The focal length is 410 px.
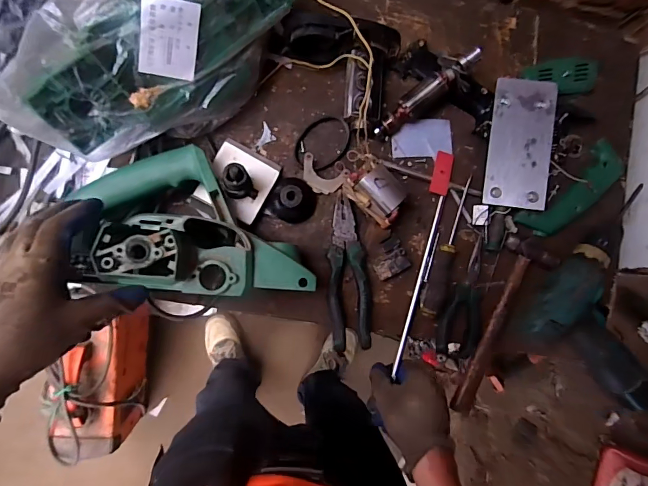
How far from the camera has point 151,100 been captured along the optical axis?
0.417 metres

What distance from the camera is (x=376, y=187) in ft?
1.559

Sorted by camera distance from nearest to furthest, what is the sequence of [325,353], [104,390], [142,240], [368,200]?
1. [142,240]
2. [368,200]
3. [104,390]
4. [325,353]

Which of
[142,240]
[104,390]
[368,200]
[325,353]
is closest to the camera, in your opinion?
[142,240]

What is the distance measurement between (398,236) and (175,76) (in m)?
0.313

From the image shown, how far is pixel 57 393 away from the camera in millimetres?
944

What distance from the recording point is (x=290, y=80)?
0.525 m

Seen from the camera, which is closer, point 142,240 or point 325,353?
point 142,240

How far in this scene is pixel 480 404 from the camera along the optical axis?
1.335 meters

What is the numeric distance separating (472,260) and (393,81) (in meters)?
0.256

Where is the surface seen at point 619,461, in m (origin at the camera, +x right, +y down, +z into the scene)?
(0.994, 0.736, 1.344)

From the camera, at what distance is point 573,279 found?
0.494 metres

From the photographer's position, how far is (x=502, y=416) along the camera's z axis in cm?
135.6

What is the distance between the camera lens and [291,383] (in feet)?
4.098

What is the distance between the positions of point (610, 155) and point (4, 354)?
2.321 feet

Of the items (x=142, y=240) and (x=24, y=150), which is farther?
(x=24, y=150)

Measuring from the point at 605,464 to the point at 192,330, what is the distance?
144.7cm

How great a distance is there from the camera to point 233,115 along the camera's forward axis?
0.508m

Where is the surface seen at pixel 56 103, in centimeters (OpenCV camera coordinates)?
(-24.8, -13.0, 39.0)

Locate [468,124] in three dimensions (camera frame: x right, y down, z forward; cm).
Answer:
(19.4, -15.9, 54.3)

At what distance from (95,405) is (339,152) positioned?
0.911 m

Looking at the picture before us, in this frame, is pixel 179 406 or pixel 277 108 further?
pixel 179 406

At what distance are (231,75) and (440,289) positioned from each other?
0.347 m
